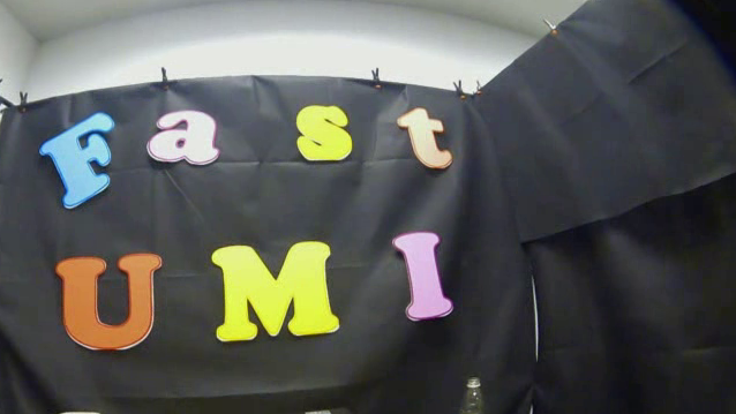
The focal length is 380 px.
The distance from the camera to the surface at (526, 155) is 128 centimeters.
The distance from the camera to the surface at (275, 53) is 159 centimeters.
The distance from the camera to the surface at (185, 291) is 83 centimeters.
The distance from the camera to the surface at (276, 376) is 80 centimeters.
